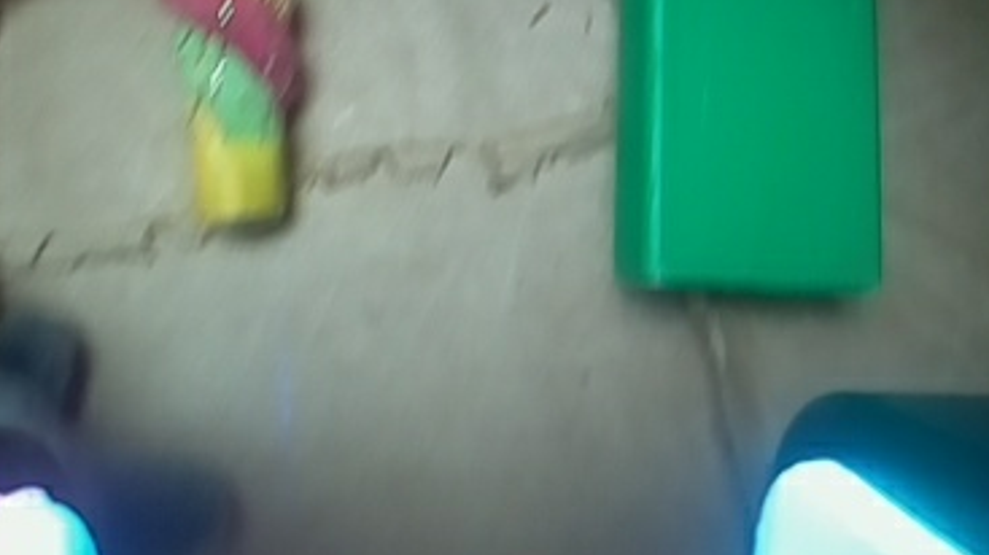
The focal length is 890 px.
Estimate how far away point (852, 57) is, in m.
0.104
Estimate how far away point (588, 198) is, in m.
0.125
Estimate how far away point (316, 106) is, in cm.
13.1
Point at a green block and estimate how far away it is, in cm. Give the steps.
Position in the image: (750, 44)
Edge pixels: (618, 44), (877, 44)
Span in pixels = 877 - 618 = 259 px
Physical span ≈ 3.1 cm
Depth = focal length × physical span / span in pixels = 890 × 3.1 / 259 = 10.7 cm
